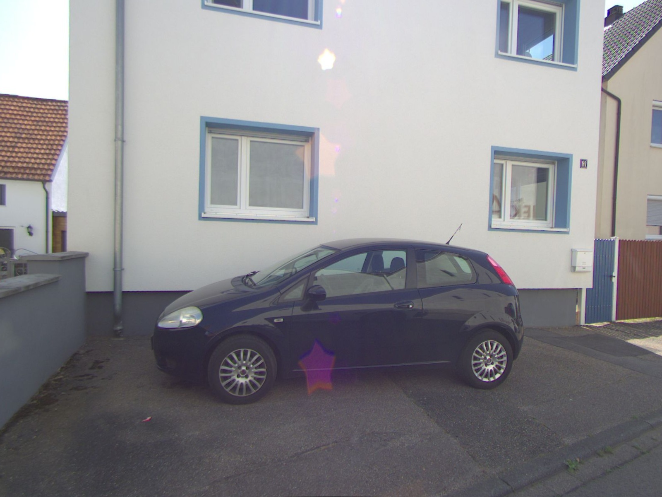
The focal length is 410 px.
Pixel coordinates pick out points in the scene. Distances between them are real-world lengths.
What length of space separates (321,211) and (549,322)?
4.88 meters

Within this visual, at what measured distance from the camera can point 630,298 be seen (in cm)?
870

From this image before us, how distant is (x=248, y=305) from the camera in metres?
3.65

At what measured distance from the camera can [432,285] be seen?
13.4ft

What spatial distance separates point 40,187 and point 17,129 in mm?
3452

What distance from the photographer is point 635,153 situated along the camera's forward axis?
12.8 m

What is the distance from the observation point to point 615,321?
8.08 meters

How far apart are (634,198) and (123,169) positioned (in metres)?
14.6

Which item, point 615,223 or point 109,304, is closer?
point 109,304

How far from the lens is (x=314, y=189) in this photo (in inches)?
247

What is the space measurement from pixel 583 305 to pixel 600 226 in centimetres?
603

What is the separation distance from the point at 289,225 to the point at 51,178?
17.3 metres

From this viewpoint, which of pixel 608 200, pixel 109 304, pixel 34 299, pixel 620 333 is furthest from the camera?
pixel 608 200

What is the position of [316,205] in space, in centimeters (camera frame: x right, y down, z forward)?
(-23, -63, 627)

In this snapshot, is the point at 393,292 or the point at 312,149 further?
the point at 312,149

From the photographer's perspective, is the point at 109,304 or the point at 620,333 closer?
the point at 109,304

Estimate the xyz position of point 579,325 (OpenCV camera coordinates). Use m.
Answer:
(4.63, 1.38, 7.54)

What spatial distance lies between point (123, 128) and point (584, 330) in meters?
8.04

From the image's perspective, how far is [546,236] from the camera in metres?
7.41

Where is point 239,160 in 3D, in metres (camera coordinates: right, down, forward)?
(-1.40, -1.30, 6.27)

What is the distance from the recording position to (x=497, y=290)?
13.8 feet

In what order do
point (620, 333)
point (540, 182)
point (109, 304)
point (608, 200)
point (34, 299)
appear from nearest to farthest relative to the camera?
point (34, 299)
point (109, 304)
point (620, 333)
point (540, 182)
point (608, 200)

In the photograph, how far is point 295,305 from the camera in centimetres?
373
